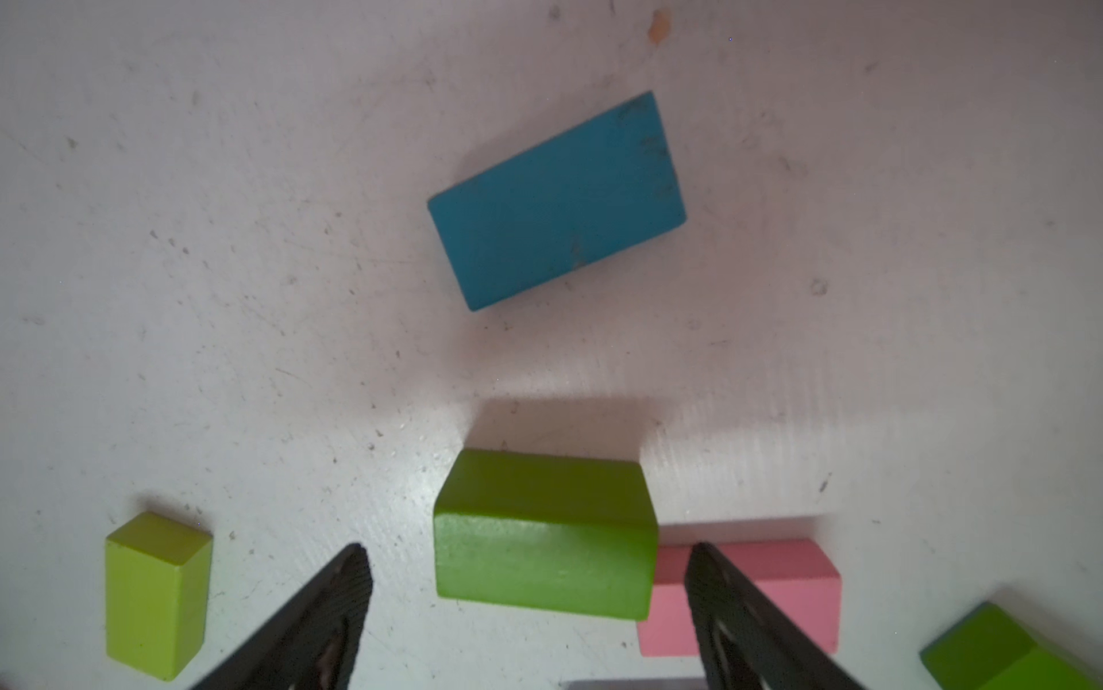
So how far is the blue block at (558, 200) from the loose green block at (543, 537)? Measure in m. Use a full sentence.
As the crow flies, the blue block at (558, 200) to the loose green block at (543, 537) is 0.08 metres.
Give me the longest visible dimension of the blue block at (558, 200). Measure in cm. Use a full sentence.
The maximum extent of the blue block at (558, 200) is roughly 6 centimetres.
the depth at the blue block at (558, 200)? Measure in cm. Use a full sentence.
The depth of the blue block at (558, 200) is 10 centimetres.
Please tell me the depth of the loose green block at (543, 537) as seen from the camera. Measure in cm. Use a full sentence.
From where the picture was taken, the loose green block at (543, 537) is about 11 centimetres away.
